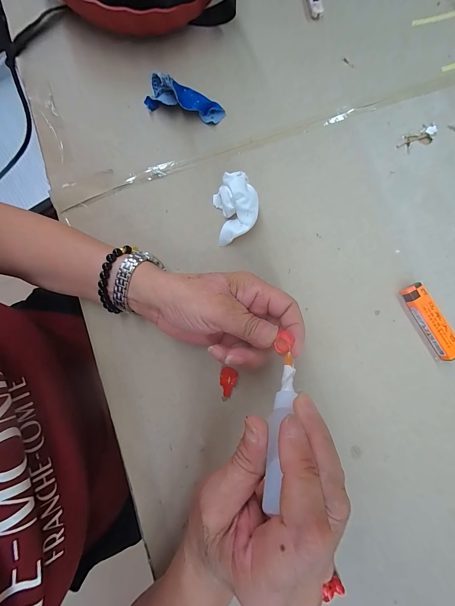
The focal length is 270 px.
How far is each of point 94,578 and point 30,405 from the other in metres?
0.40

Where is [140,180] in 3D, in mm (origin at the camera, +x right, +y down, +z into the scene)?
(-100, -145, 298)

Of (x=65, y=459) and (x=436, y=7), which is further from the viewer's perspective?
(x=436, y=7)

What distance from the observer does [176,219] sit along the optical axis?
11.53 inches

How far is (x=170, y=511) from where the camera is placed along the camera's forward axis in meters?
0.27

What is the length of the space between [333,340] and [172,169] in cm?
26.2

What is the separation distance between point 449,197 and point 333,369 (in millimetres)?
244

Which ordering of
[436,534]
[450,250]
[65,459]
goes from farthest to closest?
1. [450,250]
2. [436,534]
3. [65,459]

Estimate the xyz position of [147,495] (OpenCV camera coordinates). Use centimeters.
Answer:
(-7.7, 18.4, 27.6)

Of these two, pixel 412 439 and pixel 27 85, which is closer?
pixel 412 439

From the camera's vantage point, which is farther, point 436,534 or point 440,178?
point 440,178

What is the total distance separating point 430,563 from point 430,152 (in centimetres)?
42.4

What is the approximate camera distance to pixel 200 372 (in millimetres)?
276

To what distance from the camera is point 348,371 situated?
0.892 ft

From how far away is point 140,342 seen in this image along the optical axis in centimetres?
28.5

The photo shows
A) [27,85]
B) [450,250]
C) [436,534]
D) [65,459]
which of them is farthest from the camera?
[27,85]

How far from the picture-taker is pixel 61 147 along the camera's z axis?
308mm

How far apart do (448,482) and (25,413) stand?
379 millimetres

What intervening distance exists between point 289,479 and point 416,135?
0.39 meters

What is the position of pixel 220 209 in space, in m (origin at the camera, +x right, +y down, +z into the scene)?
(-0.008, -0.108, 0.289)

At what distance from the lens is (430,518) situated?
259 mm

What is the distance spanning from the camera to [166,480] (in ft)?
0.89

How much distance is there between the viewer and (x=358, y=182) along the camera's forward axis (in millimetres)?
296
